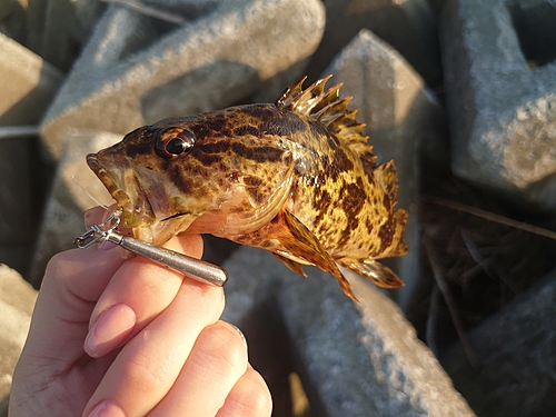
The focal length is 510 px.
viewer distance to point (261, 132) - 19.1 cm.
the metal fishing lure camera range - 16.8 cm.
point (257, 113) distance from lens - 19.5 cm.
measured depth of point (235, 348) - 18.4 cm.
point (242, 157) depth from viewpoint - 18.5 cm.
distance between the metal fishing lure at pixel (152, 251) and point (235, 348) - 4.8 cm.
